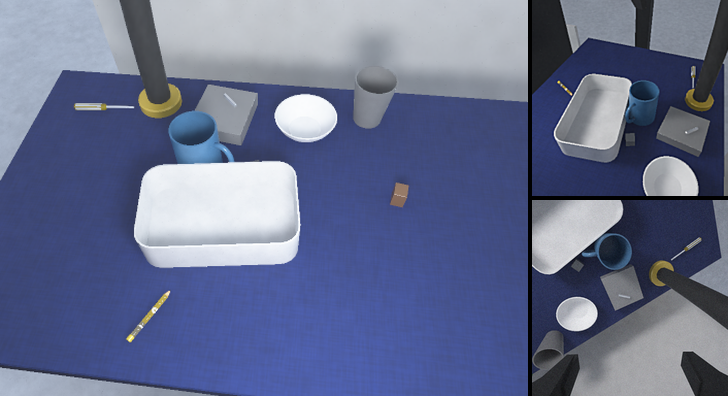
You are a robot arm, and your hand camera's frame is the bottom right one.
**Question:** Which way is the bin, left or right of the gripper jaws?
**Answer:** Measured against the claw, the bin lies left.

**Question:** How far must the jaws travel forward to reach the level of the mug at (611, 251)? Answer in millimetres. A rough figure will do.
**Answer:** The forward offset of the mug at (611, 251) from the gripper's fingertips along the gripper's pointing direction is 378mm.

**Question:** Distance from the jaw tips to the box at (622, 286) along the approach axis? Answer in millimetres. A rough figure will do.
**Answer:** The axial distance from the jaws to the box at (622, 286) is 364mm.

**Question:** Where does the mug at (611, 251) sit, left or right, with respect to the gripper?
**Answer:** From the hand's current position, the mug at (611, 251) is to the left.

**Question:** Am I, at my fingertips, closer than 200mm to the bowl? (Y/N)
**Answer:** N

**Question:** The block at (577, 265) is on the left or the right of the end effector?
**Answer:** Relative to my fingers, the block at (577, 265) is on my left.

